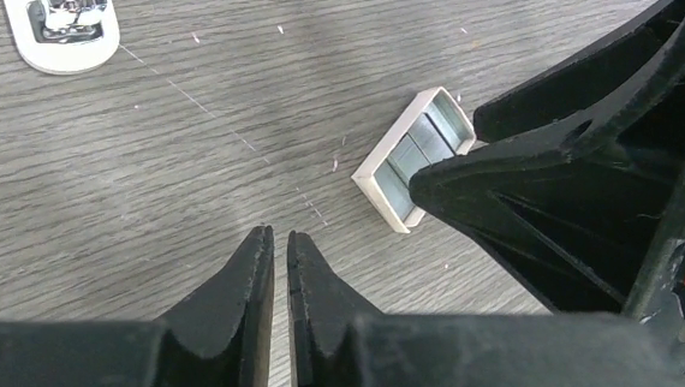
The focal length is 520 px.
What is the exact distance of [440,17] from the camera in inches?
9.61

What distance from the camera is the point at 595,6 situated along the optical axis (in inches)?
12.45

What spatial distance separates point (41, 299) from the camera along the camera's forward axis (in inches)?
5.67

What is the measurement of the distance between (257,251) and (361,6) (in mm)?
133

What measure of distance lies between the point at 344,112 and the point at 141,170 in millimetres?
85

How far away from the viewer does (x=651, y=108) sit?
0.106m

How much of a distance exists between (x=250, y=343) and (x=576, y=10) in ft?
0.969

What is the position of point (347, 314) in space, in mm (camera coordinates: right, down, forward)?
(1, 20, 88)

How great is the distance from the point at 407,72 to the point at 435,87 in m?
0.015

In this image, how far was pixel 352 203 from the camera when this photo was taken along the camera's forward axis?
0.210m

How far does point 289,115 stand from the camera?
195mm

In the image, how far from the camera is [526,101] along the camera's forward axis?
192mm

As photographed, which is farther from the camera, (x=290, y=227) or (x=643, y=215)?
(x=290, y=227)

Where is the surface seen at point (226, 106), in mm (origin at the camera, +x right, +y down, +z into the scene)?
(-41, -31, 181)

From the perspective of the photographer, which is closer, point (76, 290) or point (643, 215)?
point (643, 215)

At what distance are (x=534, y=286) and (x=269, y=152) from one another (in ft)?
0.323

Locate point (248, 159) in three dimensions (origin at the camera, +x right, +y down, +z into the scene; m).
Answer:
(-0.034, -0.012, 0.185)

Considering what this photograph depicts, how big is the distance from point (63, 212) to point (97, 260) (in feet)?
0.059

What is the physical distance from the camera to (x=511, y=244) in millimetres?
169

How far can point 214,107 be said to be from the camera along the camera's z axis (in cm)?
17.8

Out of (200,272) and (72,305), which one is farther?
(200,272)

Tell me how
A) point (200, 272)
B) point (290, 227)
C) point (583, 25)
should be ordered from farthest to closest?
1. point (583, 25)
2. point (290, 227)
3. point (200, 272)

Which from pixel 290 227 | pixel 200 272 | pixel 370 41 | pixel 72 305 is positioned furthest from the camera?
pixel 370 41
